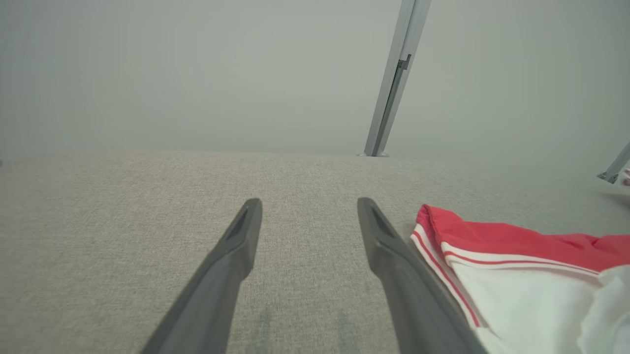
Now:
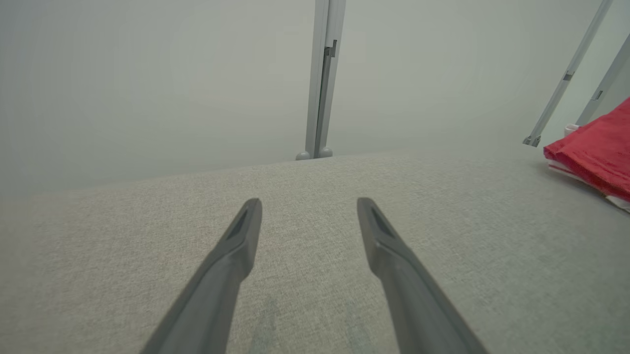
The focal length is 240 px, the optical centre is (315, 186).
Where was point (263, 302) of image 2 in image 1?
[341, 238]
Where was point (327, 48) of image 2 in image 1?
[400, 61]
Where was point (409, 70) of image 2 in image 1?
[478, 87]
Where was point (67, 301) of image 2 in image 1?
[212, 212]
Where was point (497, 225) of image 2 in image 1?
[540, 230]
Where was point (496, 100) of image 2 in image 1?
[570, 128]
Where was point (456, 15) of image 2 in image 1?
[536, 39]
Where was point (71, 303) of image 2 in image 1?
[215, 214]
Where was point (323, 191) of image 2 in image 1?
[387, 178]
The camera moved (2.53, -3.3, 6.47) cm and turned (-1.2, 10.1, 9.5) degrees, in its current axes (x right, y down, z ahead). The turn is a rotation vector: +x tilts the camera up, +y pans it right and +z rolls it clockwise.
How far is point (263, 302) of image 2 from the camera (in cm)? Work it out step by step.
Same point in image 1: (341, 238)
Lens distortion: small
With the camera's turn undone = (341, 238) rotated by (1.2, -10.1, -9.5) degrees = (306, 231)
Disparity in y = 231 - 302 = -71 px
Pixels from centre = 231 - 186 = 45 px
Depth = (focal length × move down - pixels from centre × move ahead) / disparity = (240 × (-3.3) - 45 × 6.47) / (-71) = (-792 - 291.15) / (-71) = -1083.15 / (-71) = 15.3 cm
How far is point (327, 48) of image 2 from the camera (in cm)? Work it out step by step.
Same point in image 1: (400, 61)
Lens distortion: small
With the camera's turn undone = (400, 61) rotated by (1.2, -10.1, -9.5) degrees = (334, 51)
Disparity in x = 334 - 327 = 7 px, too small to triangulate
Estimated depth ≈ 55.5 cm
